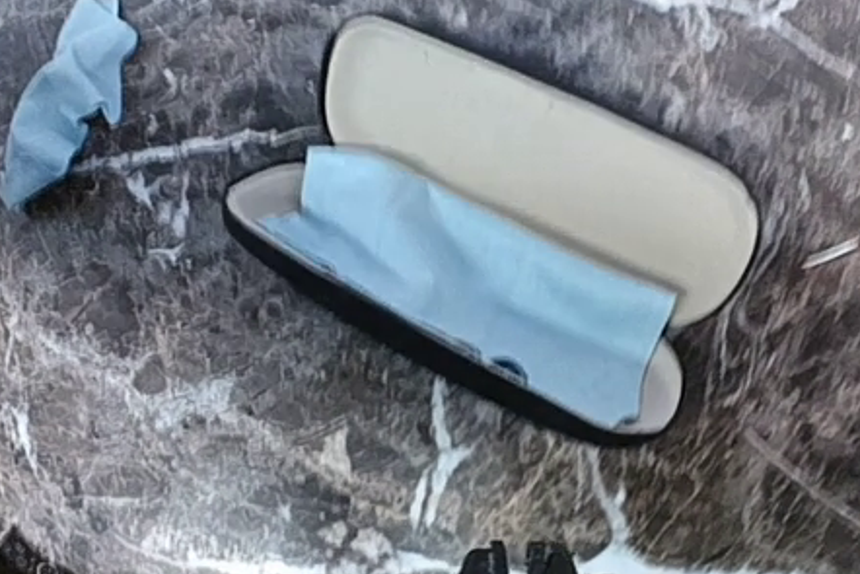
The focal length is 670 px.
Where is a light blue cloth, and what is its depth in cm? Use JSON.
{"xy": [442, 261], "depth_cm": 20.8}
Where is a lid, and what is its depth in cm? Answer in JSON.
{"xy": [619, 193], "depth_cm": 20.9}
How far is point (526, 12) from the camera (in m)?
0.265
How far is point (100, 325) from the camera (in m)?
0.242
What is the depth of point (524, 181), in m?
0.229
